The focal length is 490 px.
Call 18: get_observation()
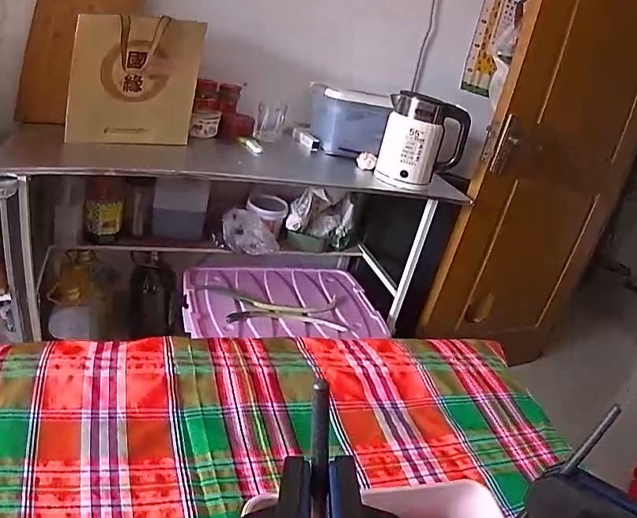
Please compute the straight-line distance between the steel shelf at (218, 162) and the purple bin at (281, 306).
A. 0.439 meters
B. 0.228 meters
A. 0.439 meters
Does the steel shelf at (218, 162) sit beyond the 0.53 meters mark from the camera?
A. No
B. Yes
B. Yes
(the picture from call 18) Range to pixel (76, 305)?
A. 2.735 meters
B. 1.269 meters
B. 1.269 meters
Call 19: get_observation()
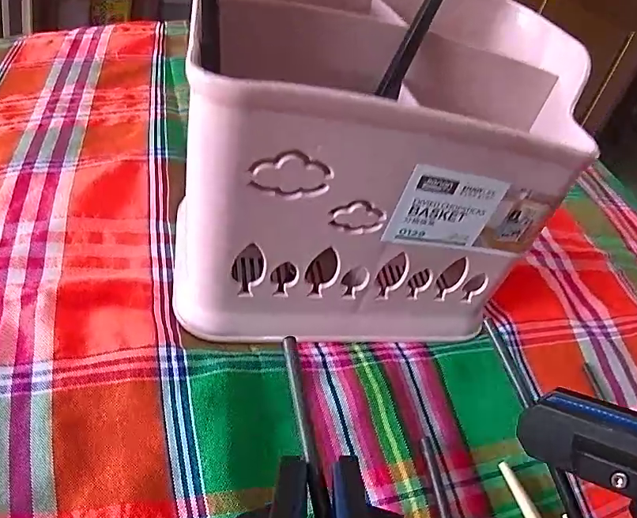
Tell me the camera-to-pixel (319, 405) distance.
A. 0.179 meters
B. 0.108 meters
A. 0.179 meters
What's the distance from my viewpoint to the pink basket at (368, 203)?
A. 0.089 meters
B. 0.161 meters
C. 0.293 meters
B. 0.161 meters
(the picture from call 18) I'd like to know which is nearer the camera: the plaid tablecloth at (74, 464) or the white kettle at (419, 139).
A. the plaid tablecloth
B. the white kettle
A. the plaid tablecloth
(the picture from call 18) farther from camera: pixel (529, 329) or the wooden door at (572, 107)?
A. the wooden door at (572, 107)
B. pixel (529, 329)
B. pixel (529, 329)
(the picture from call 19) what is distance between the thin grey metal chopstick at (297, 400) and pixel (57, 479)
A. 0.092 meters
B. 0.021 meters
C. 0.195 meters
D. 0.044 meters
A. 0.092 meters
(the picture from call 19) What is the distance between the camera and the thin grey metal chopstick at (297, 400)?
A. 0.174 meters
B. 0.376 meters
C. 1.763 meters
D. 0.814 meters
A. 0.174 meters
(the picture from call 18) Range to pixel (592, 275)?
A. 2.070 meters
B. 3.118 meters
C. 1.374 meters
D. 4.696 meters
B. 3.118 meters
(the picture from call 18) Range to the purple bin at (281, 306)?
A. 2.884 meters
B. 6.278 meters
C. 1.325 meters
C. 1.325 meters
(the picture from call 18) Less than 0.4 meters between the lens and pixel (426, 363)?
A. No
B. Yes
A. No
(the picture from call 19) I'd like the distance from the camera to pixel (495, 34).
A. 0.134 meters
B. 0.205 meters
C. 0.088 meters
B. 0.205 meters
